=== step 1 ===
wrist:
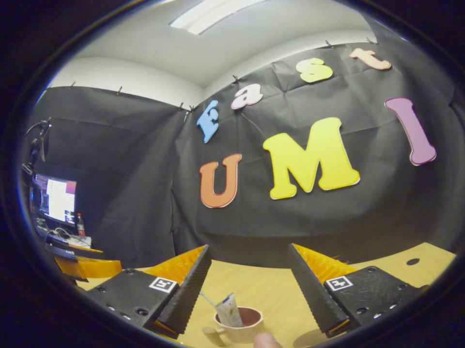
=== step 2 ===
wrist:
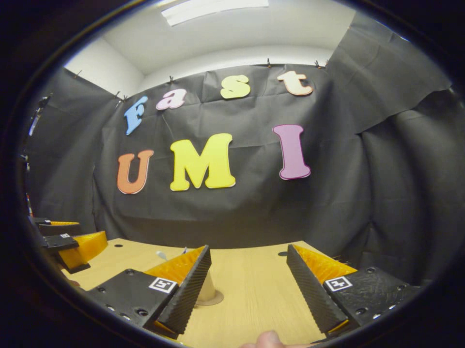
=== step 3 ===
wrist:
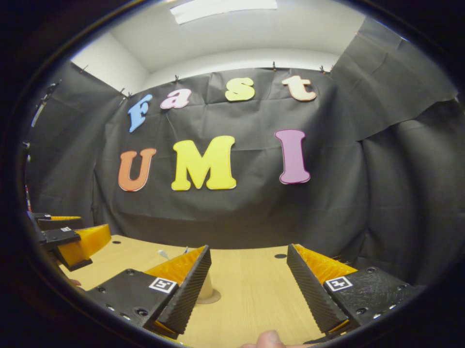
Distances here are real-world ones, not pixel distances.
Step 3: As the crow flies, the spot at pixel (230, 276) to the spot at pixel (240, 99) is 104.2 cm.
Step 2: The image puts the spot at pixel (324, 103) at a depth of 70.4 cm.
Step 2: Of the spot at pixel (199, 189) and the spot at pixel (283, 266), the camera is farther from the spot at pixel (199, 189).
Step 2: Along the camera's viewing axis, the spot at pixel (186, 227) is 69.8 cm out.
